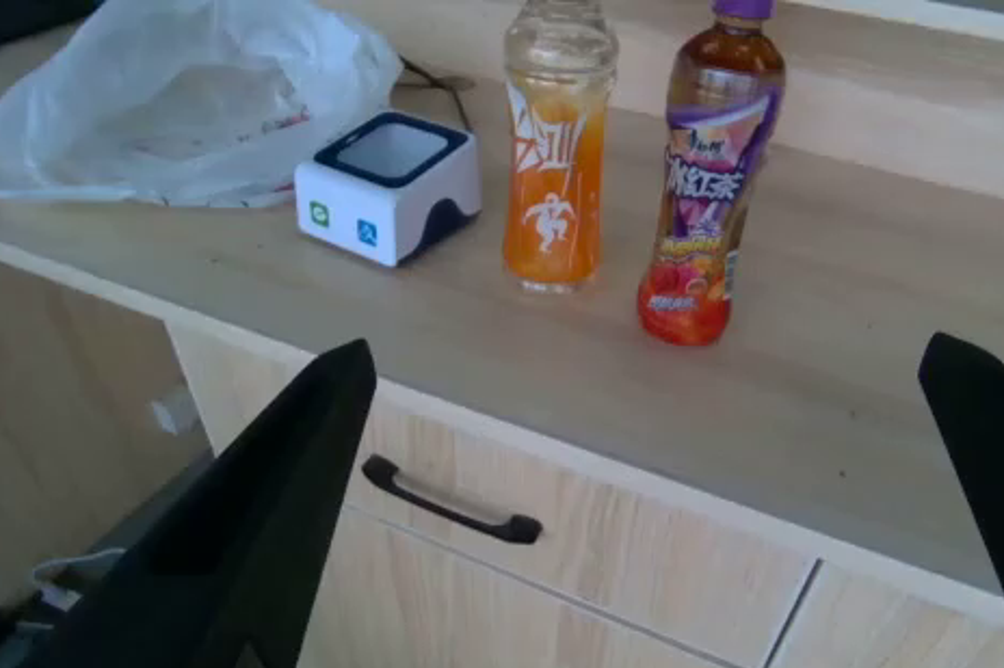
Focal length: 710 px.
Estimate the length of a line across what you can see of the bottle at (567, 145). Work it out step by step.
Real size ≈ 5.4 cm
Opposite edges: (513, 145), (602, 145)
Size in pixels = 602 - 513 = 89 px
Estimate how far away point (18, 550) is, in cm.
128.3
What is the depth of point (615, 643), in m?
0.51
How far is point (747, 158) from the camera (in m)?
0.39
